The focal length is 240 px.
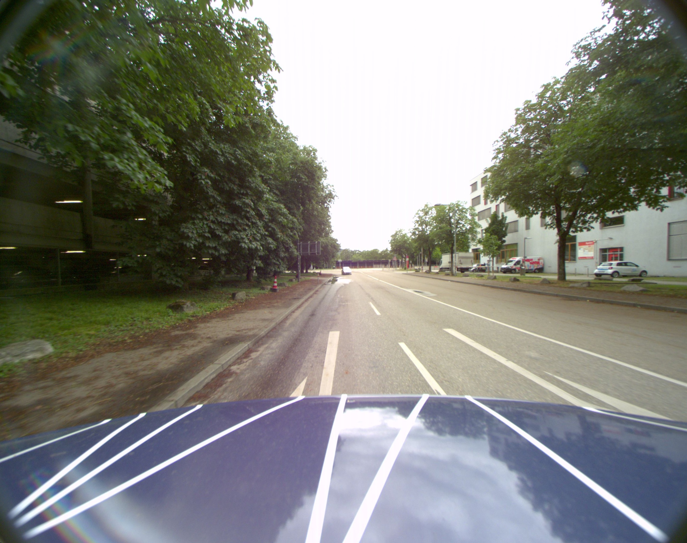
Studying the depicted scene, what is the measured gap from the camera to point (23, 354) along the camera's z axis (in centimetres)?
360

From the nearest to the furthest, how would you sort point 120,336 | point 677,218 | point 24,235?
point 120,336
point 24,235
point 677,218

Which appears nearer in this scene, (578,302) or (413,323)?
(413,323)

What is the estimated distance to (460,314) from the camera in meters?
8.55

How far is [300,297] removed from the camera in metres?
13.0

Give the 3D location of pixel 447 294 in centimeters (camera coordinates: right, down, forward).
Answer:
(615, 121, 1442)

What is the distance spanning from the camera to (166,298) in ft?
32.3

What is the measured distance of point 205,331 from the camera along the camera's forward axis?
20.1ft

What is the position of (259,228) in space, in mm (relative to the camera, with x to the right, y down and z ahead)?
(-3464, -1834, 9785)

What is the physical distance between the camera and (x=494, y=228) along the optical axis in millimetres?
39640

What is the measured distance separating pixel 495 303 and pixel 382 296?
5628mm

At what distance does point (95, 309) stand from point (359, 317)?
8059 millimetres

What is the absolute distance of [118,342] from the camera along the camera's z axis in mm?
4911

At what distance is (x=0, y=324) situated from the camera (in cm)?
515

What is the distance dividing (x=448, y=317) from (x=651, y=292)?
10.9 metres

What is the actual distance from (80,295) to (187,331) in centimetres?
844

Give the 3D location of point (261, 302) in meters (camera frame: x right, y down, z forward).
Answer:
(-3.75, 1.29, 10.89)

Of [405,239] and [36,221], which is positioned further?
[405,239]

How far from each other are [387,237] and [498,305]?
50.9 metres

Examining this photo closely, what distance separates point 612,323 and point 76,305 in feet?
52.8

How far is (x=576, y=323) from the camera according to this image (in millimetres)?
6979

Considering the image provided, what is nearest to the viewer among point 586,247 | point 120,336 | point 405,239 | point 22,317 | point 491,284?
point 120,336
